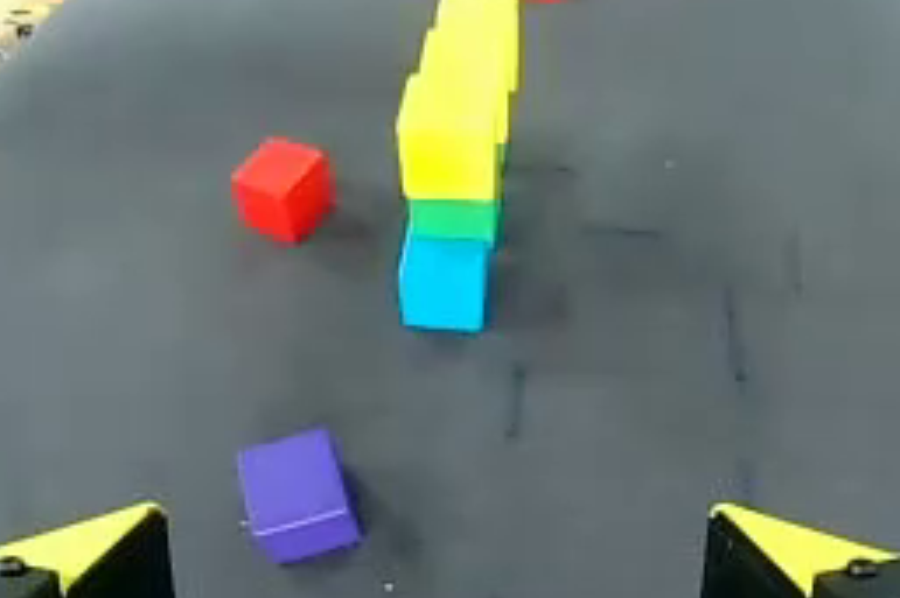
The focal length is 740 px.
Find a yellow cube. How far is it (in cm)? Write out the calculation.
Pixel: (446, 134)
Opposite edges: (448, 82), (448, 197)
Span in the image = 197 - 82 = 115 px
Actual span ~ 3.8 cm
Depth = focal length * actual span / span in the image = 740 * 3.8 / 115 = 24.5 cm
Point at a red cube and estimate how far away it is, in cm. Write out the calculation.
Pixel: (281, 194)
Opposite edges: (263, 228), (306, 143)
Span in the image = sqrt((306 - 263)**2 + (228 - 143)**2) = 95 px
Actual span ~ 4.0 cm
Depth = focal length * actual span / span in the image = 740 * 4.0 / 95 = 31.2 cm
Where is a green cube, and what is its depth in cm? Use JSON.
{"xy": [467, 222], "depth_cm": 26.1}
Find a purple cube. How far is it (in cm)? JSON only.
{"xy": [288, 477], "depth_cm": 21.2}
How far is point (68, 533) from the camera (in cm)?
8.7
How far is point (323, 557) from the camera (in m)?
0.224
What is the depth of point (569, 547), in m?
0.223
